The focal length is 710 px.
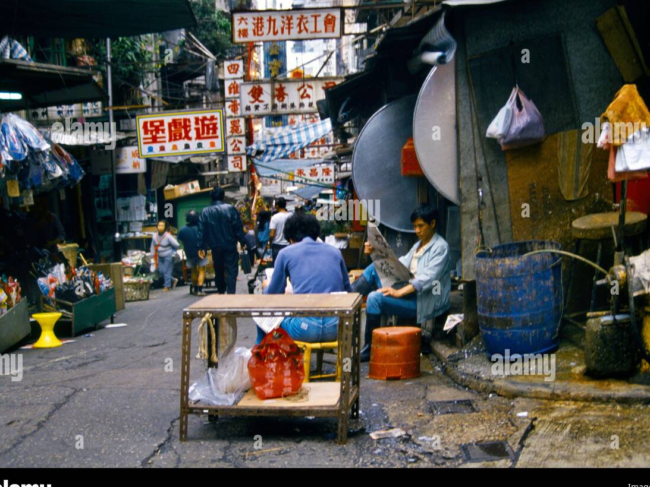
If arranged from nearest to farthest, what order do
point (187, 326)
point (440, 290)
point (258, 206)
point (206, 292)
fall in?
point (187, 326), point (440, 290), point (206, 292), point (258, 206)

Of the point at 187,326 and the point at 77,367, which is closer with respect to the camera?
the point at 187,326

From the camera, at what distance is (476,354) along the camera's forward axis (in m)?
7.34

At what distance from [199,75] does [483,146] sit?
87.1ft

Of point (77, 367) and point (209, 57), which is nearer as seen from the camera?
point (77, 367)

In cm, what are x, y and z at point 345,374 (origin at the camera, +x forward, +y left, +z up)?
(518, -15, -96)

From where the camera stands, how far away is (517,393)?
606cm

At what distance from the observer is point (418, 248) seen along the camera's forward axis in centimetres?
832

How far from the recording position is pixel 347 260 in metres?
14.4

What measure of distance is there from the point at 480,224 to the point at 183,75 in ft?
87.4

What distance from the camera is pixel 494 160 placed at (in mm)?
7920

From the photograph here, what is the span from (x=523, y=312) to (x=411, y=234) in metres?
4.89

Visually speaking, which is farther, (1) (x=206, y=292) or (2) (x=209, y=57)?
(2) (x=209, y=57)

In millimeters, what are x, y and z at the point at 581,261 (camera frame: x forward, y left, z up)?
(7563, -2780, -197)

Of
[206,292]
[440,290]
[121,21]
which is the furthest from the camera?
[206,292]

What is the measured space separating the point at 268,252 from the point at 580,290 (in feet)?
39.1

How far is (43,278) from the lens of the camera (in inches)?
441

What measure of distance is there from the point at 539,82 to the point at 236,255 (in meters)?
7.50

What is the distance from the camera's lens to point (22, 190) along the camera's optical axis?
11.2 m

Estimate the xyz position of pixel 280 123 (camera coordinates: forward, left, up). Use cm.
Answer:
(4563, 288, 774)

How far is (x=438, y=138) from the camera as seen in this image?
8040mm

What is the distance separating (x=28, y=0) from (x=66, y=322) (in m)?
5.00

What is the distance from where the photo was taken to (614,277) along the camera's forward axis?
5890mm
